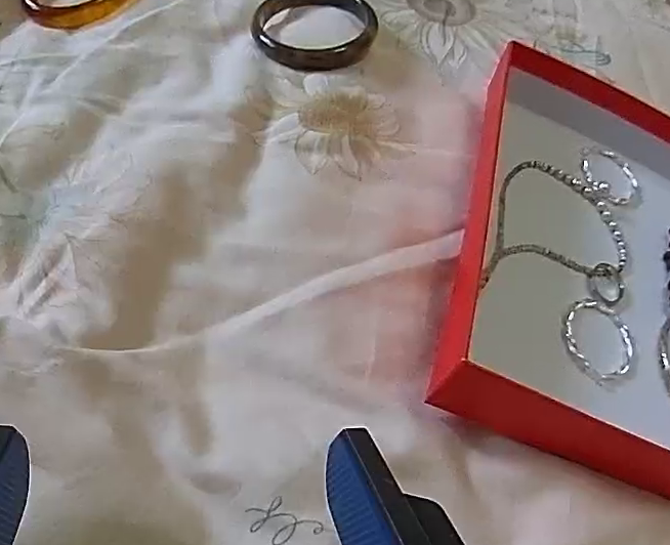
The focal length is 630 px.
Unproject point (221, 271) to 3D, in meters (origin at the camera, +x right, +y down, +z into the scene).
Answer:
(-0.048, 0.000, 0.267)

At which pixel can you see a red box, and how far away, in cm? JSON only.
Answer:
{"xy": [470, 297], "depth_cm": 22.7}

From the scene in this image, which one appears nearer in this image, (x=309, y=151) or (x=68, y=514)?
(x=68, y=514)

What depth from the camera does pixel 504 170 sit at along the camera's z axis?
323 millimetres

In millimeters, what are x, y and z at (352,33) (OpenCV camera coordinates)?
(16, -142, 362)

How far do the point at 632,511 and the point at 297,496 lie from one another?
0.143 metres

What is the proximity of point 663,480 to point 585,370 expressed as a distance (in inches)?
2.49

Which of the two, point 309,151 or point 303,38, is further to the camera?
point 303,38

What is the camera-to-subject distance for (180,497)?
8.08 inches

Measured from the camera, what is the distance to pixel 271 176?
0.976ft

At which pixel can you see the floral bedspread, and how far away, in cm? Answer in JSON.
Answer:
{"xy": [60, 215], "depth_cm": 26.5}

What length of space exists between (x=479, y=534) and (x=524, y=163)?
0.193 meters

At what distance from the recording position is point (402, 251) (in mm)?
289

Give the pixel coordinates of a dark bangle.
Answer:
(317, 28)

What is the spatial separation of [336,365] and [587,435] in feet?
0.339

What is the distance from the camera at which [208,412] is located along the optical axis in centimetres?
22.9

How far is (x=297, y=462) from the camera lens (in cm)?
22.0

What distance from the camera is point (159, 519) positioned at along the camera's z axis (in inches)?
7.79

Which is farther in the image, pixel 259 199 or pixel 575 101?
pixel 575 101

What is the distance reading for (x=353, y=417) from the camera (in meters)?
0.236
